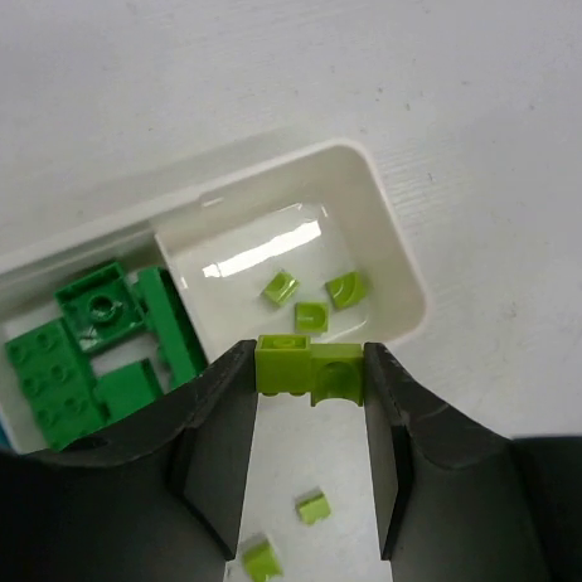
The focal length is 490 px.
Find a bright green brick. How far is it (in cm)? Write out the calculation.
Location: (282, 355)
Endpoints: (282, 335), (284, 391)
Span in the image = sqrt((284 - 282)^2 + (391 - 335)^2) = 56 px
Real span: about 1.6 cm
Distance from the camera = focal length * real span / span in the image = 490 * 1.6 / 56 = 14.0 cm
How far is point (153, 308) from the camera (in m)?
0.221
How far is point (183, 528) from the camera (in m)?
0.074
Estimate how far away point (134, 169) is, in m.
0.260
